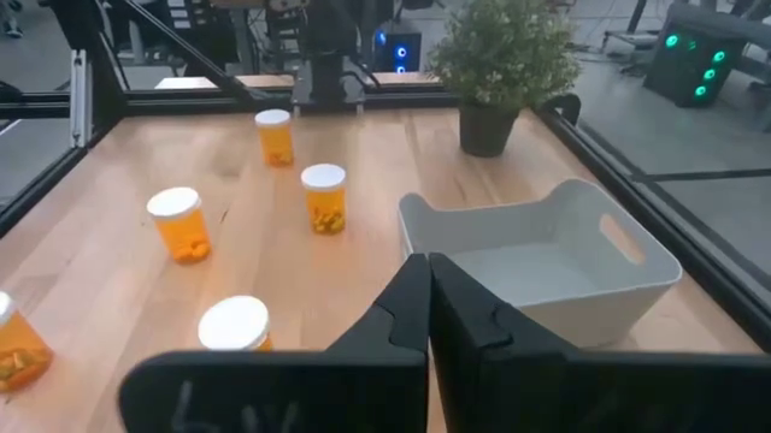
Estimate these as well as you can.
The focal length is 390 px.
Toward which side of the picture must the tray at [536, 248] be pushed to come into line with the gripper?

left

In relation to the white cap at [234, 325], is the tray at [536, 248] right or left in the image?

right

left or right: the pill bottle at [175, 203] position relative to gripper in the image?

left

